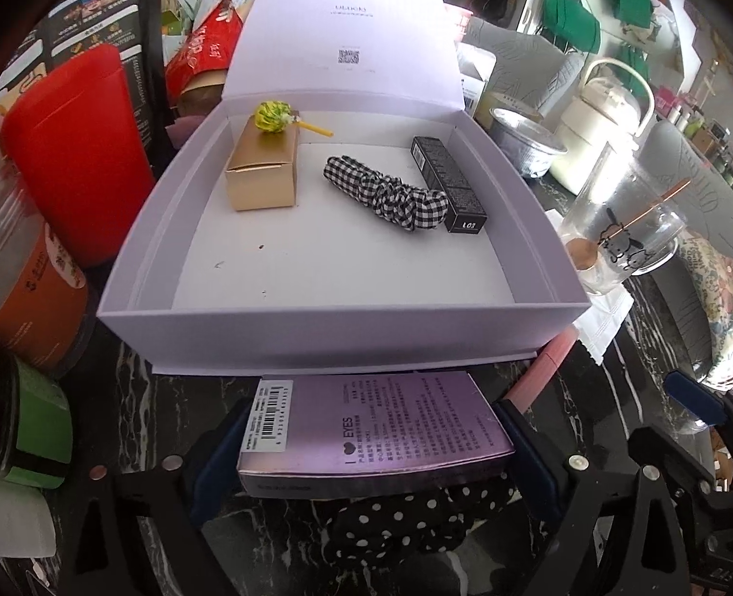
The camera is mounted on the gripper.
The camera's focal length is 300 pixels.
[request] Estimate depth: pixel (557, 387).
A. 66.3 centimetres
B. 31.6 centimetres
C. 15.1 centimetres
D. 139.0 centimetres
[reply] C
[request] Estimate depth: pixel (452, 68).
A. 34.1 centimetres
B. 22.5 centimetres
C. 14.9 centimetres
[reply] B
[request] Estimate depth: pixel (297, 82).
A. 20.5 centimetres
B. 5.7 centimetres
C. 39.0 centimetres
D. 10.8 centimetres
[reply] A
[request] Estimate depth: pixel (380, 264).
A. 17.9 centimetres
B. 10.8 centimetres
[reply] A
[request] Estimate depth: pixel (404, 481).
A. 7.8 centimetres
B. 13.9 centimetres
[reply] A
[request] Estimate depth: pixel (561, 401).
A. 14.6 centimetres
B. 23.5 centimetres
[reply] A
